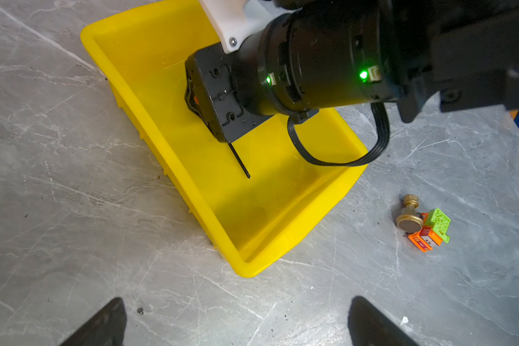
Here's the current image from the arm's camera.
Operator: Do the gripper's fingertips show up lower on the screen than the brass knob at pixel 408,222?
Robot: yes
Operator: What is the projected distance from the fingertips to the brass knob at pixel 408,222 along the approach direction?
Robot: 18.1 cm
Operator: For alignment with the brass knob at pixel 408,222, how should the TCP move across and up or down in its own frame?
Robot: right 22.2 cm, then down 9.4 cm
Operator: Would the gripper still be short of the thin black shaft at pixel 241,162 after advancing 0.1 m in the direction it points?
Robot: yes
